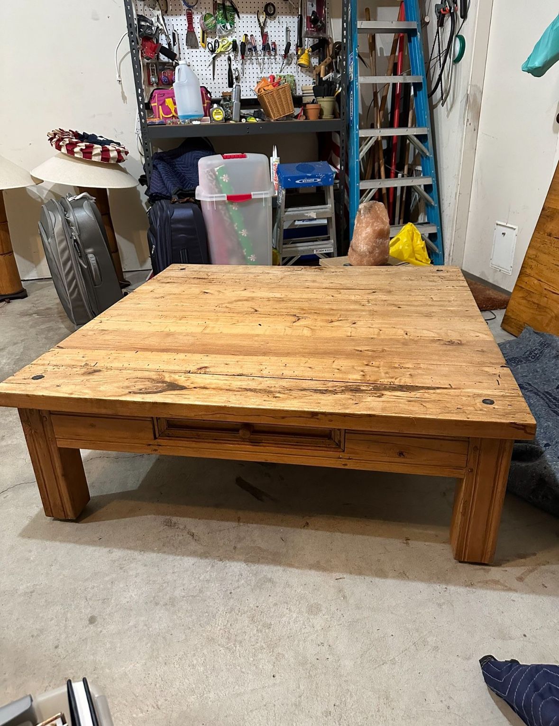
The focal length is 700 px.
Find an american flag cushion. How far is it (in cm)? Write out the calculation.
Position in the image: (87, 146)
Opposite edges: (46, 135), (127, 155)
Apparent span = √((127 - 46)² + (155 - 135)²) = 83 px
Actual span ≈ 42.5 cm
Depth = focal length · actual span / apparent span = 700 · 42.5 / 83 = 358.4 cm
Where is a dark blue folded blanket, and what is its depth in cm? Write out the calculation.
Position in the image: (177, 170)
Opposite edges: (150, 202), (205, 139)
Apparent span = √((205 - 150)² + (202 - 139)²) = 84 px
Actual span ≈ 43.7 cm
Depth = focal length · actual span / apparent span = 700 · 43.7 / 84 = 364.2 cm
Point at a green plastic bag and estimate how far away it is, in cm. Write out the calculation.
Position in the image: (544, 51)
Opposite edges: (532, 75), (558, 15)
Apparent span = √((558 - 532)² + (75 - 15)²) = 65 px
Actual span ≈ 25.4 cm
Depth = focal length · actual span / apparent span = 700 · 25.4 / 65 = 273.5 cm
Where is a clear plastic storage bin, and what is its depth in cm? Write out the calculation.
Position in the image: (236, 207)
Opposite edges: (231, 154), (242, 264)
Apparent span = √((242 - 231)² + (264 - 154)²) = 111 px
Actual span ≈ 53.8 cm
Depth = focal length · actual span / apparent span = 700 · 53.8 / 111 = 339.3 cm
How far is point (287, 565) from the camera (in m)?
2.023
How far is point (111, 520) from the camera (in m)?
2.180
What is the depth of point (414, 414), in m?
1.836
